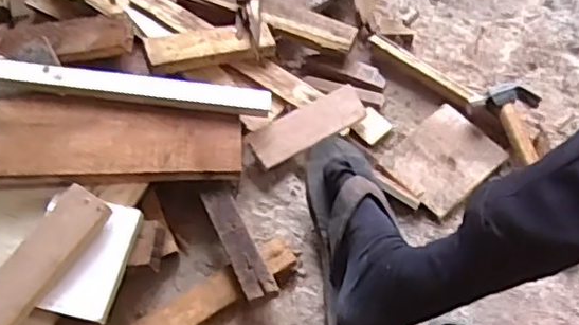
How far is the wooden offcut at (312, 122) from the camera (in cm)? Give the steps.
Edge pixels: (253, 155), (359, 99)
Real span ≈ 15.9 cm
Span in pixels = √((359 - 253)² + (155 - 99)²) = 120 px
Focal length ≈ 650 px
Depth = focal length × real span / span in pixels = 650 × 15.9 / 120 = 86.1 cm
